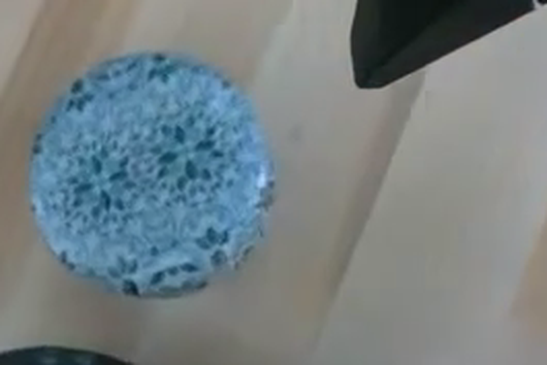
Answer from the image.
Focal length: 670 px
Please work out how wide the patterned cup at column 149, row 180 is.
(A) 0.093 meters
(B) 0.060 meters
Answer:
(B) 0.060 meters
